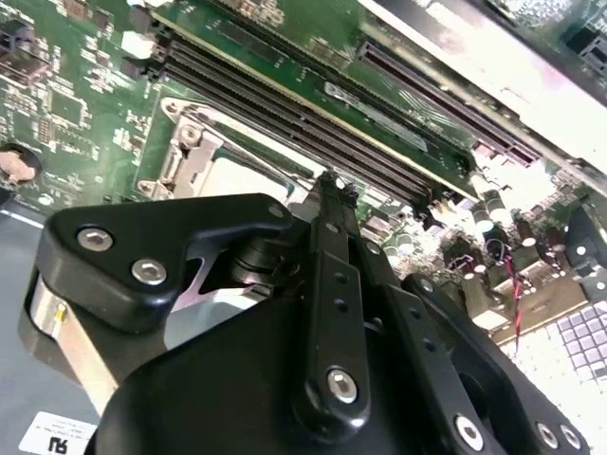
Prompt: From the camera's point of view, is the spot at [570, 38] or the spot at [503, 232] farther away?
Response: the spot at [503, 232]

Prompt: Which lies at a shorter distance from the camera: the spot at [578, 360] or the spot at [192, 273]?
Response: the spot at [192, 273]

Prompt: Report the depth value at the spot at [90, 244].
Response: 70 mm

Prompt: I'm checking: the spot at [502, 272] further than 100 mm from the camera? (Y/N)
Response: Y

Prompt: Is the spot at [141, 71] at less than 200 mm from the camera? (Y/N)
Response: Y

Prompt: The spot at [578, 360] to the spot at [141, 71], how far?
Response: 227 mm

Prompt: Q: distance between the spot at [90, 244] and the spot at [192, 273]?
Response: 28 mm

Prompt: Could you tell me how far apart the spot at [502, 272] and the spot at [503, 232] really are?
Response: 27 mm

